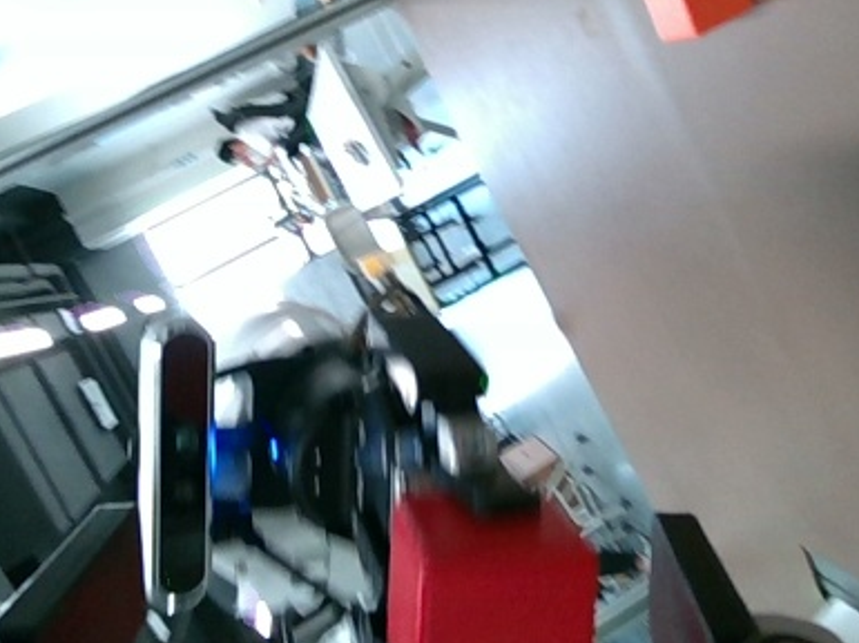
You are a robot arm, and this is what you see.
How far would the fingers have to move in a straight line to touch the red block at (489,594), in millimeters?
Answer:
~89 mm.
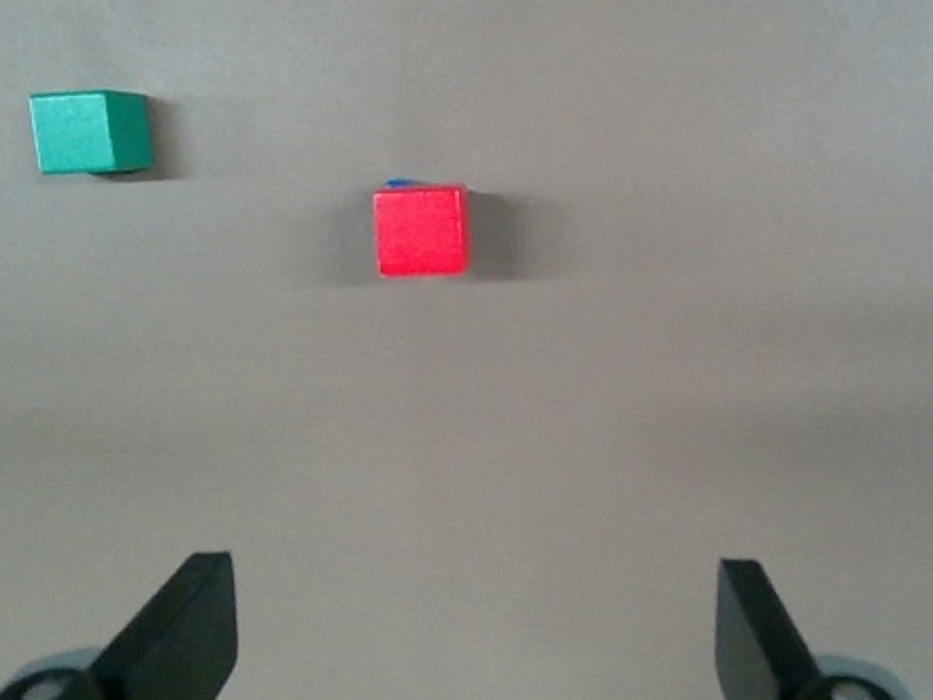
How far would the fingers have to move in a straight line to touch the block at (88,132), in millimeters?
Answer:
~449 mm.
